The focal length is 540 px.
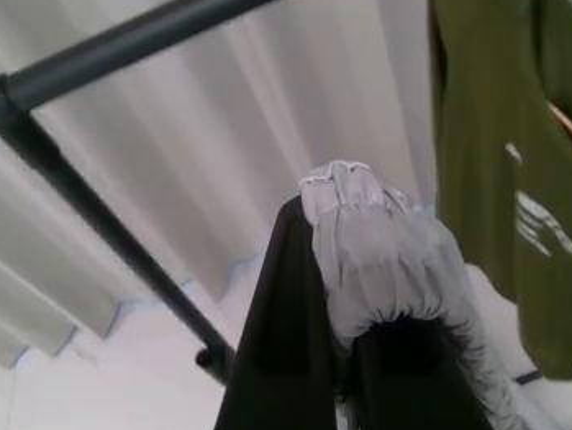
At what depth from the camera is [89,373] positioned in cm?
152.0

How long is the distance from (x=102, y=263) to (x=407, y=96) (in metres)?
0.90

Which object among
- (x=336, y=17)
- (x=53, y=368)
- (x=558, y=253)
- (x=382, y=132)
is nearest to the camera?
(x=558, y=253)

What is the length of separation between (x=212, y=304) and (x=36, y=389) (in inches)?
22.84

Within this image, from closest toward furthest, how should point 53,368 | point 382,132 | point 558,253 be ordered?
1. point 558,253
2. point 382,132
3. point 53,368

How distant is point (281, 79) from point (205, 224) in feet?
1.60

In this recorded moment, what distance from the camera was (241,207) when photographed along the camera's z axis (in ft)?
4.57

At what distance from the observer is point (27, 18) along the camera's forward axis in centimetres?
90.9

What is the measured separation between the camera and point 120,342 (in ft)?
5.09

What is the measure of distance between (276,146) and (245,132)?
94 millimetres

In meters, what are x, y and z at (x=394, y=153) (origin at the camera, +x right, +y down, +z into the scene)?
(0.267, -0.153, 1.338)

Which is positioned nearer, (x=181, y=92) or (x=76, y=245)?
(x=181, y=92)

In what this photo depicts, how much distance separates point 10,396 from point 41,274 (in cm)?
46.0

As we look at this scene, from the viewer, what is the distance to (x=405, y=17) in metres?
1.06

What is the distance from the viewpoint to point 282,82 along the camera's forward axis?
3.580 feet

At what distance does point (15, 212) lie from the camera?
49.10 inches

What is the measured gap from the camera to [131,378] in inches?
57.75

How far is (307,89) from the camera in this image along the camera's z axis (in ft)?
3.74

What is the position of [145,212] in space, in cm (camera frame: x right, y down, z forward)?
(-33.6, -0.5, 125.8)

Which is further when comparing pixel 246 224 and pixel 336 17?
pixel 246 224

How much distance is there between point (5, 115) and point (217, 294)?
4.116 feet

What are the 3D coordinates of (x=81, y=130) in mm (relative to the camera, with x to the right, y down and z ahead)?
(-418, -171, 1075)

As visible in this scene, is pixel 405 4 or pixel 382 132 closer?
pixel 405 4
